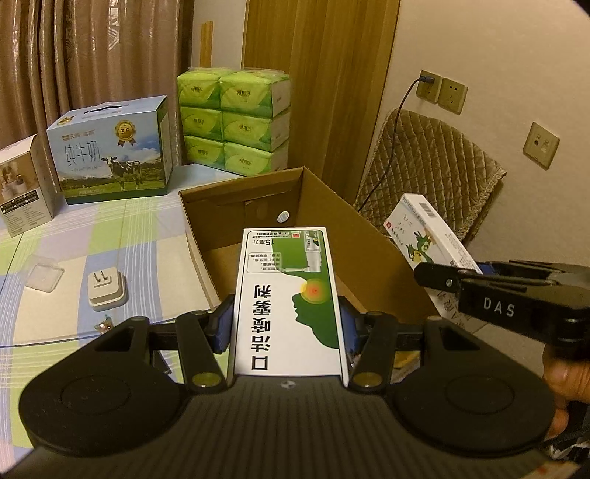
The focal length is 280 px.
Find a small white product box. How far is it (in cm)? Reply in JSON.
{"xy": [423, 237], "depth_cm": 19.9}
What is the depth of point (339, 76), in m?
0.701
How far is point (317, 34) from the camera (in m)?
0.585
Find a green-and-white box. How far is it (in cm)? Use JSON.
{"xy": [287, 325], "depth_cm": 11.3}
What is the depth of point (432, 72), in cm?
61.6
